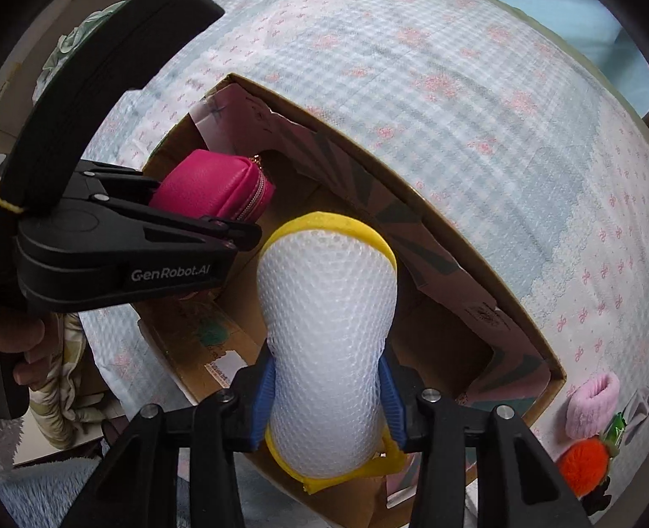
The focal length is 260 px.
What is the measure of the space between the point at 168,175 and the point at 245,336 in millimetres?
144

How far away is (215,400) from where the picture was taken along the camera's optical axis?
0.233 feet

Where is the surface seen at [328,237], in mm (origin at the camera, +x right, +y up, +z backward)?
(2, 10, -99)

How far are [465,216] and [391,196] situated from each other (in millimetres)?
115

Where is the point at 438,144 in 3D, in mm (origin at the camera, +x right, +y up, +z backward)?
(110, 118, -215)

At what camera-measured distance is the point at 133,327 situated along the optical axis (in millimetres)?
267

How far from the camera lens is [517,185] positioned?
7.61 inches

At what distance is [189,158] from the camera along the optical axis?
14.1 cm

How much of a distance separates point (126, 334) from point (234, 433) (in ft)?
1.068

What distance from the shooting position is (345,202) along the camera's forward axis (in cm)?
21.8

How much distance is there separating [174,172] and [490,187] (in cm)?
25.7

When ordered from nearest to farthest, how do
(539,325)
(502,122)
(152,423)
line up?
(152,423) → (539,325) → (502,122)

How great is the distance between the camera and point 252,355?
0.194 meters

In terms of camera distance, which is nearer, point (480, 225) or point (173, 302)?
point (173, 302)

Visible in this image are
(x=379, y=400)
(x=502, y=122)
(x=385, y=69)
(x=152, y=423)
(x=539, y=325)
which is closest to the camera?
(x=152, y=423)

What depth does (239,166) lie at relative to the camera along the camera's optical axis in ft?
0.455

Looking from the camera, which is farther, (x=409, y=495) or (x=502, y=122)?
(x=502, y=122)

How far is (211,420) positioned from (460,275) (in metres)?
0.130

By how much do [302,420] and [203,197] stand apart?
4.87 inches

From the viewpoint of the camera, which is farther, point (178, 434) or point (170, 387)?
point (170, 387)

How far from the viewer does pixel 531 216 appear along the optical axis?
18.7 cm

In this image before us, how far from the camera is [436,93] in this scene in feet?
0.724

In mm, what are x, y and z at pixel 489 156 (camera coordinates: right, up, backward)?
(163, 111, -203)
